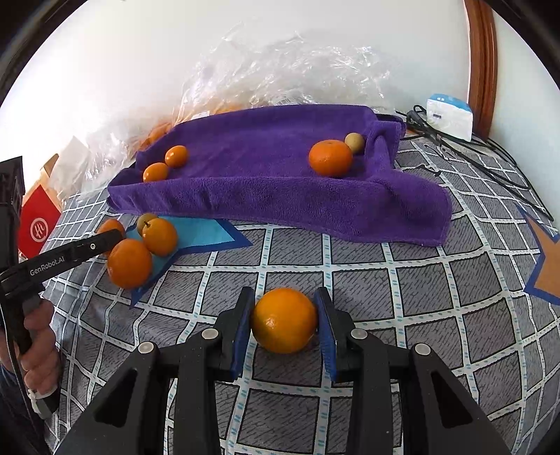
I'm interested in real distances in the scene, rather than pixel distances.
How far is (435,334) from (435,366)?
5.4cm

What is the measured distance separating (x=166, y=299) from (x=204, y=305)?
3.4cm

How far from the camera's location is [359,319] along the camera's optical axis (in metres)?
0.11

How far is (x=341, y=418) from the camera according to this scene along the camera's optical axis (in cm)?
7.5

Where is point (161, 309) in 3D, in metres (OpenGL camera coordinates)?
(-0.087, -0.051, -0.130)

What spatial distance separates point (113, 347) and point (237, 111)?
1.153 ft

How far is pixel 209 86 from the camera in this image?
35.0 cm

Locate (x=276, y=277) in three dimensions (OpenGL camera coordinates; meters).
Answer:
(-0.005, -0.025, -0.138)

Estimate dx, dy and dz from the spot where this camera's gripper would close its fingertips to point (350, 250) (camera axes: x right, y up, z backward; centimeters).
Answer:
(4.4, 2.8, -1.4)

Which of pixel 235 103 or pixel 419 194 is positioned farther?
pixel 235 103

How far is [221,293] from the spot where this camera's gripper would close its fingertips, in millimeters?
43

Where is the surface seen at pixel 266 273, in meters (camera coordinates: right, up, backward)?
(-0.012, -0.023, -0.141)

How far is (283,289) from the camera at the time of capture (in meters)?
0.11

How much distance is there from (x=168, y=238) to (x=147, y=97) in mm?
523

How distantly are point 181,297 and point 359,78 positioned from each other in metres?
0.42

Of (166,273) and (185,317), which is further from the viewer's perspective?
(166,273)

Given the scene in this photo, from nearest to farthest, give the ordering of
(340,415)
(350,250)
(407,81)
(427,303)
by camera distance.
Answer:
(340,415) < (427,303) < (350,250) < (407,81)

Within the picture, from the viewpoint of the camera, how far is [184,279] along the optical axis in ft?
0.48

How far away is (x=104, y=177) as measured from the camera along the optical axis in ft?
1.01

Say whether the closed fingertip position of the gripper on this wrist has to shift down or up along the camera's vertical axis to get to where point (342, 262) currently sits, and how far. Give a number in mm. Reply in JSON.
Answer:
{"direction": "up", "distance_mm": 21}

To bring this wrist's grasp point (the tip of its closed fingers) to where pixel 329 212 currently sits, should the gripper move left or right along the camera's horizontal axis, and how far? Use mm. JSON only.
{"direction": "right", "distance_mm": 30}

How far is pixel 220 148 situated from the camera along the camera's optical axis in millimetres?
278

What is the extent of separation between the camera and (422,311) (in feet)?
0.34

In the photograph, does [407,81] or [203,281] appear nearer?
[203,281]

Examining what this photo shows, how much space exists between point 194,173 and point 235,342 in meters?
0.23

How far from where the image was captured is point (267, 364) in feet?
0.33

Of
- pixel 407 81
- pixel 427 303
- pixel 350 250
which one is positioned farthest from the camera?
pixel 407 81
